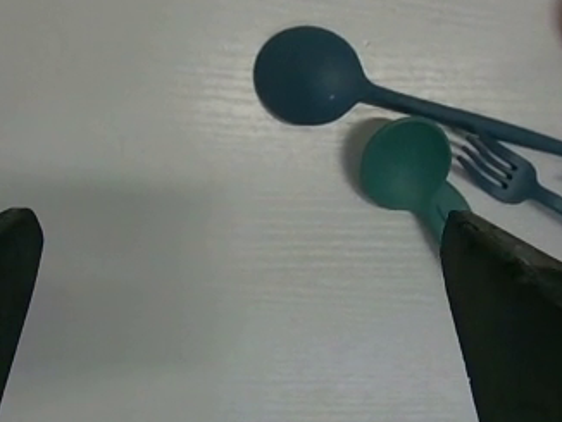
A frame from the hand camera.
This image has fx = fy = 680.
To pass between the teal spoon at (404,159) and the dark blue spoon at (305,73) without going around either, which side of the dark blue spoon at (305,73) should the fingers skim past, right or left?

right

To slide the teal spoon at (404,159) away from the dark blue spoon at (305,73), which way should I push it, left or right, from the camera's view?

right

